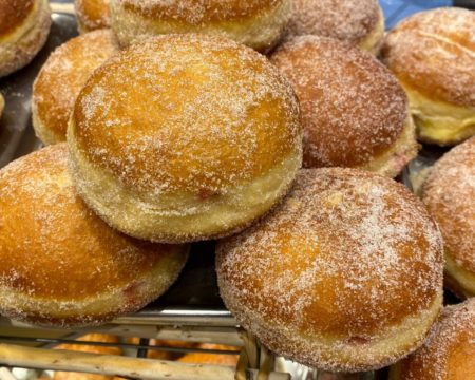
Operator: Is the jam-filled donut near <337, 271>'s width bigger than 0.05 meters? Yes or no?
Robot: yes
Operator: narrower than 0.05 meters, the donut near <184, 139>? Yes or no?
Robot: no
